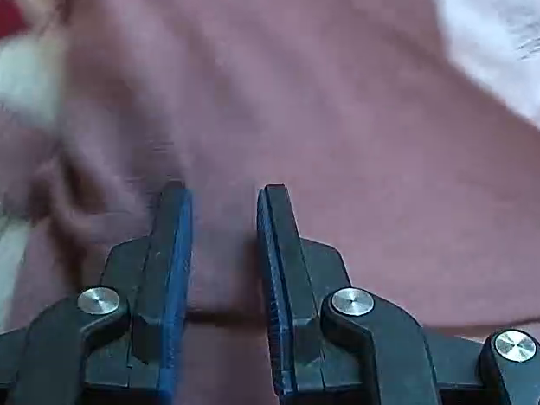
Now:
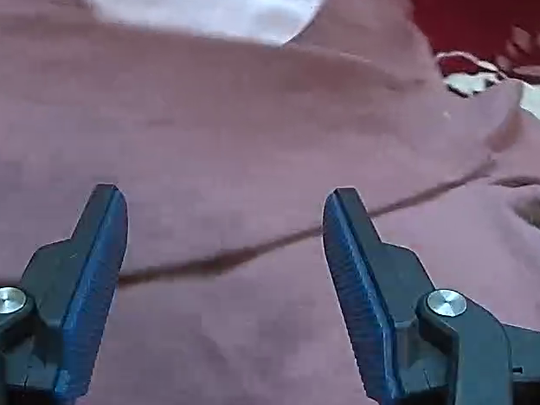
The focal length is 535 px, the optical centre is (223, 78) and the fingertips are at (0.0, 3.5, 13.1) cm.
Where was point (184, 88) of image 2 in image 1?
[487, 152]
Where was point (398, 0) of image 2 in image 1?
out of view
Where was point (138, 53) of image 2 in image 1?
[465, 105]
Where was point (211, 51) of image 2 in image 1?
[511, 125]
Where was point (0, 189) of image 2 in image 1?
[352, 200]
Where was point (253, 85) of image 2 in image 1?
[526, 167]
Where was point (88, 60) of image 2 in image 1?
[435, 96]
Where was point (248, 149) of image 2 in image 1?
[511, 227]
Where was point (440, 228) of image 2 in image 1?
out of view
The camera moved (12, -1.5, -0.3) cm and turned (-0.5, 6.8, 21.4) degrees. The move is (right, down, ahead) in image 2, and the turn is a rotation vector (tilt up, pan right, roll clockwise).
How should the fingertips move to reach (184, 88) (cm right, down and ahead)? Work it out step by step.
Match in image 1: (487, 152)
Lens distortion: too large to triangulate
Depth: about 24.8 cm
Right of the camera = (x - centre x) * depth / focal length = (184 - 223) * 24.8 / 535 = -1.8 cm
Down from the camera = (y - centre y) * depth / focal length = (88 - 78) * 24.8 / 535 = 0.5 cm
From the fingertips = (right, down, depth) - fingertips = (-1.8, 0.5, 24.8) - (0.0, 3.5, 13.1) = (-1.8, -3.0, 11.7) cm
Between the fingers? no
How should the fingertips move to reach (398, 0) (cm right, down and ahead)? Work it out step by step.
Match in image 1: out of view, so can't triangulate
Depth: about 35.1 cm
Right of the camera: about 12.0 cm
Down from the camera: about -5.3 cm
From the fingertips = (right, down, depth) - fingertips = (12.0, -5.3, 35.1) - (0.0, 3.5, 13.1) = (12.0, -8.8, 22.0) cm
Between the fingers? no
